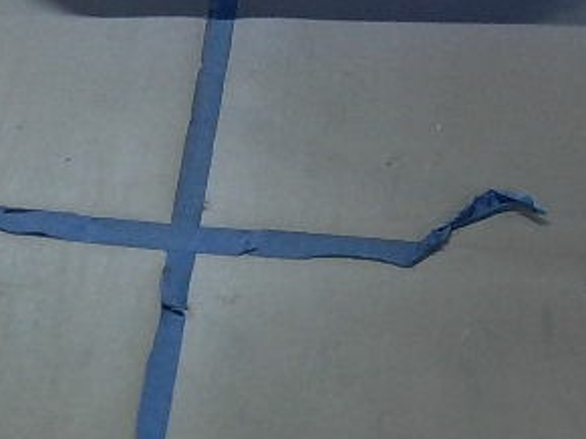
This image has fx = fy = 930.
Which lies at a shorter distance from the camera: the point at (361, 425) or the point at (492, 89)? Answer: the point at (361, 425)
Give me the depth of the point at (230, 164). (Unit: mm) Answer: 325 mm
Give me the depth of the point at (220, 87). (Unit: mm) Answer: 340 mm
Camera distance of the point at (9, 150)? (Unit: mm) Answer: 331 mm
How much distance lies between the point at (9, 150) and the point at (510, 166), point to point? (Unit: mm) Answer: 175 mm
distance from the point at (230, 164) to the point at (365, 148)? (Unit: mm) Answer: 47 mm
